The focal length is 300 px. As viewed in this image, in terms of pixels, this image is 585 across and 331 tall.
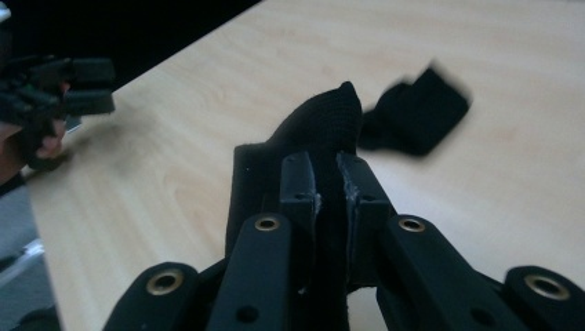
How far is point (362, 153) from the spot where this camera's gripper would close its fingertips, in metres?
0.168

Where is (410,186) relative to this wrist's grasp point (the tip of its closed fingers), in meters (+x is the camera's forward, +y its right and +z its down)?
(0.125, 0.085, 0.011)

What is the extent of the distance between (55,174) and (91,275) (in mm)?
178

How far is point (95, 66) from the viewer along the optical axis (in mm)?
362

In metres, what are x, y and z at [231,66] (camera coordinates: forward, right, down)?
(0.431, -0.088, -0.142)

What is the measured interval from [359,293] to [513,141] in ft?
0.583

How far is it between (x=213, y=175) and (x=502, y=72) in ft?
1.009

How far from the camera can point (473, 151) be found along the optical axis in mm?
245

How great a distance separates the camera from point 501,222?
8.00 inches

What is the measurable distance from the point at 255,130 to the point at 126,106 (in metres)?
0.225

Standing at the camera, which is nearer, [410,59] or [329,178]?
[329,178]

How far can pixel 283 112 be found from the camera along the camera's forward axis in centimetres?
33.6

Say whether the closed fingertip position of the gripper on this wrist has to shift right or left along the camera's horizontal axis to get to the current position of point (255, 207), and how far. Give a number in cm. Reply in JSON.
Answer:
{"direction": "left", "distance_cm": 2.1}

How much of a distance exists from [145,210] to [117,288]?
2.90 inches

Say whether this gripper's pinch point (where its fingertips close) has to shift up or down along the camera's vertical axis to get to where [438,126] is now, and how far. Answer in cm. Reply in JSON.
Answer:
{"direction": "up", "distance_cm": 3.9}

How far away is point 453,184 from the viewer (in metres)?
0.230

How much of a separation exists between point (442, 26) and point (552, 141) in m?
0.212

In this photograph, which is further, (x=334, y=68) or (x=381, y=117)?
(x=334, y=68)

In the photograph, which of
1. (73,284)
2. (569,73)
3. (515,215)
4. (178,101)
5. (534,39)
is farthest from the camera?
(178,101)

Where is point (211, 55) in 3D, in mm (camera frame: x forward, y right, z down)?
(469, -126, -172)

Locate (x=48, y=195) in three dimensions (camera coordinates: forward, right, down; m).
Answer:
(0.336, -0.275, 0.034)

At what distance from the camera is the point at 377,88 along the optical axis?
325 millimetres

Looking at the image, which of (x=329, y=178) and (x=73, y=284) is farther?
(x=73, y=284)

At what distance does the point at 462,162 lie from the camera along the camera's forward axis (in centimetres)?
24.1

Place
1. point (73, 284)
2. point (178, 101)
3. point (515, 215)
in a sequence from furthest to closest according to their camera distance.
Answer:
point (178, 101) → point (73, 284) → point (515, 215)

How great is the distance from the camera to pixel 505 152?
0.781 feet

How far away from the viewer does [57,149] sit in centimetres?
35.0
